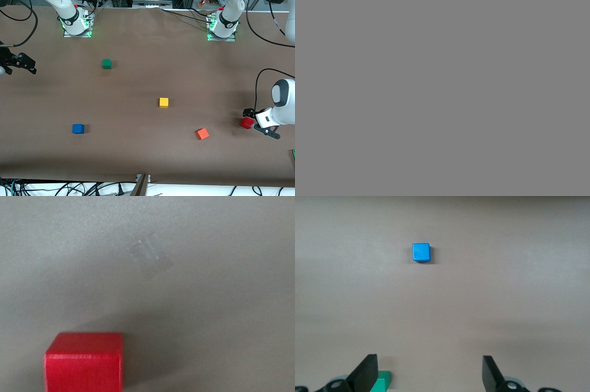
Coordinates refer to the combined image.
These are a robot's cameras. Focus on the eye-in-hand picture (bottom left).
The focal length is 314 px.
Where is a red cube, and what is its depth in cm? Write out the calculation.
Location: (83, 377)
Edge pixels: (44, 377), (122, 377)
Span in pixels = 122 − 44 = 78 px
Actual span ≈ 5.0 cm
Depth = focal length × actual span ÷ span in pixels = 314 × 5.0 ÷ 78 = 20.1 cm
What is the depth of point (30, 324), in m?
0.24
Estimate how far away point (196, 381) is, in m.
0.26
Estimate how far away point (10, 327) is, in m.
0.24
